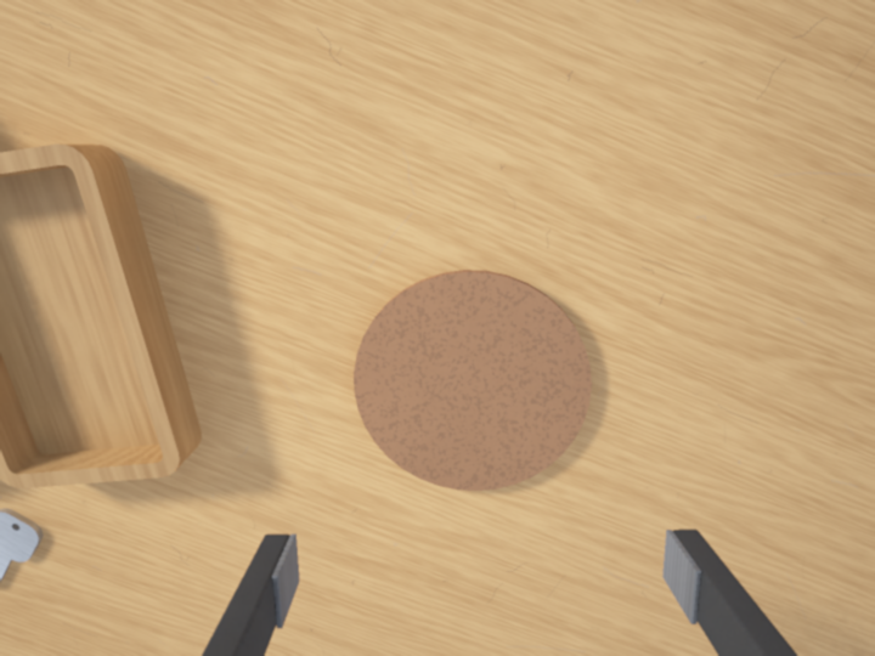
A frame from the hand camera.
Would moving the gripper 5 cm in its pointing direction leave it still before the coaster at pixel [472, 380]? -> yep
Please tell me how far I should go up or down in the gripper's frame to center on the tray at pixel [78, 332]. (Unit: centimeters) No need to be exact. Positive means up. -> 4
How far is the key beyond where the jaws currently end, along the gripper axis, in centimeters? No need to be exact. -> 11
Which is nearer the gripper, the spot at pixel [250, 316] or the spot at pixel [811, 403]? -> spot at pixel [250, 316]
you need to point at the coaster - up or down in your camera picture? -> up
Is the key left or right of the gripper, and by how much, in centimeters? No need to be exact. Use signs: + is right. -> -21
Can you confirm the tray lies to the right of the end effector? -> nope
